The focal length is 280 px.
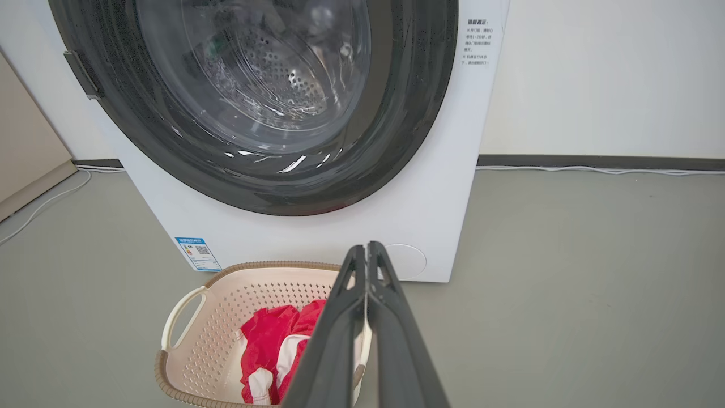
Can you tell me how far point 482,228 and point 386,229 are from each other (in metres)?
0.346

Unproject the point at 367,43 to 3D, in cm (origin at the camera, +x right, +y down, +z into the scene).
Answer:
(0.4, -19.4, 33.2)

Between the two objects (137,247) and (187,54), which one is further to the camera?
(137,247)

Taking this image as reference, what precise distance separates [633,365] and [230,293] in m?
0.711

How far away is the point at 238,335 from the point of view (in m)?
0.526

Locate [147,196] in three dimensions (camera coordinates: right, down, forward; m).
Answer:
(-0.412, -0.016, 0.515)

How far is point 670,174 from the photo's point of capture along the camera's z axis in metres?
0.817

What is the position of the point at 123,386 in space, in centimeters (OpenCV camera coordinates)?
(-43.7, 33.1, 47.7)

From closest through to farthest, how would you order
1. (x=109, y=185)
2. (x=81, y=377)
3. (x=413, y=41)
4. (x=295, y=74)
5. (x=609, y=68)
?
1. (x=413, y=41)
2. (x=295, y=74)
3. (x=81, y=377)
4. (x=609, y=68)
5. (x=109, y=185)

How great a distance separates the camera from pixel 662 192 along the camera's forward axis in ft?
2.477

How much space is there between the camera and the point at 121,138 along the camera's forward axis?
440mm

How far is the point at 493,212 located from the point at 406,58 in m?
0.577

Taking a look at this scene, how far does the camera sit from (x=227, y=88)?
16.08 inches

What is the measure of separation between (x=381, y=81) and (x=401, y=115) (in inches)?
1.90

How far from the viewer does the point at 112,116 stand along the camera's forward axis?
1.274 feet

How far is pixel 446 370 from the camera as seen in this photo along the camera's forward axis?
464 mm

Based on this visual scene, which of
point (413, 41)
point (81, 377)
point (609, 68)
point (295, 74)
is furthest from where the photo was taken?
point (609, 68)

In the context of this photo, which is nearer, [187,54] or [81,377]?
[187,54]

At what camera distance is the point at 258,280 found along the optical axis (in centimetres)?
51.9

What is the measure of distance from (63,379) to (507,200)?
1101mm

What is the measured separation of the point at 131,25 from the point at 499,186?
901 millimetres

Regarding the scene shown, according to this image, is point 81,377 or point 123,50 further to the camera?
point 81,377

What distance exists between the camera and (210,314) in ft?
1.553
